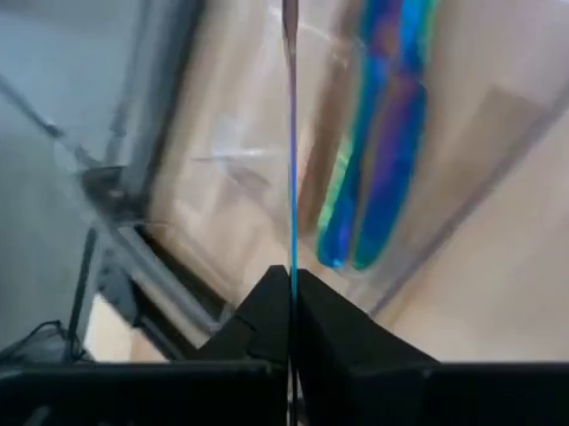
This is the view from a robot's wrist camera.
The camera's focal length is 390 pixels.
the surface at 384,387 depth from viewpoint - 48 millimeters.
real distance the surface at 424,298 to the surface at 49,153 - 2049 millimeters.
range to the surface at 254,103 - 250 millimeters.
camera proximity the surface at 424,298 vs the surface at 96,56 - The surface at 424,298.
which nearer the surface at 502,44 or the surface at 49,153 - The surface at 502,44.
